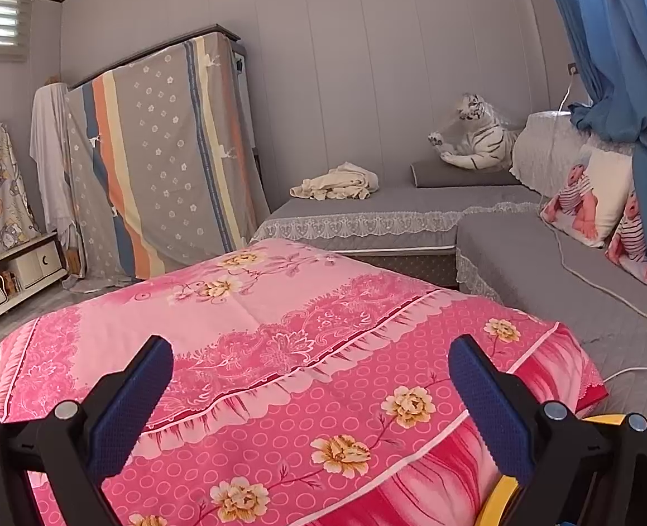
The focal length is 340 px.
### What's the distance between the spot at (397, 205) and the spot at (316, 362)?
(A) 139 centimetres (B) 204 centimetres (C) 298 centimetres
A

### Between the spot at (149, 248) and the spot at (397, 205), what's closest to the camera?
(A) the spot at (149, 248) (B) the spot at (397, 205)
B

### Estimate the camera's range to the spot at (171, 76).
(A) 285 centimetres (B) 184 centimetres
B

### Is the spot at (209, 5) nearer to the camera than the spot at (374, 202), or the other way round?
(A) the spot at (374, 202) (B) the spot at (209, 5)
A

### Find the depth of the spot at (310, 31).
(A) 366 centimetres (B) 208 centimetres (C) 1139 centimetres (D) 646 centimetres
B

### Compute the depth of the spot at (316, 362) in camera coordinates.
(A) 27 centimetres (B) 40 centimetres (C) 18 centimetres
B

